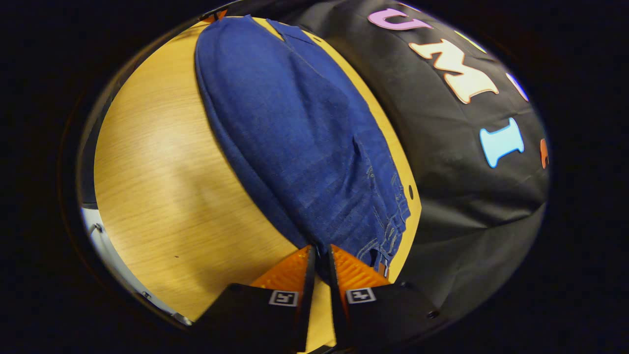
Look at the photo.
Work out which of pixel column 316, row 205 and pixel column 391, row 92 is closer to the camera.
pixel column 316, row 205
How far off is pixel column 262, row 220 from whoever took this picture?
~12 centimeters
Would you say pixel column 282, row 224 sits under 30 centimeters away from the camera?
yep
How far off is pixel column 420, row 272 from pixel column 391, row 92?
~88 centimeters
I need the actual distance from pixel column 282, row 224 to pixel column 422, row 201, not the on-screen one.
~73 centimeters
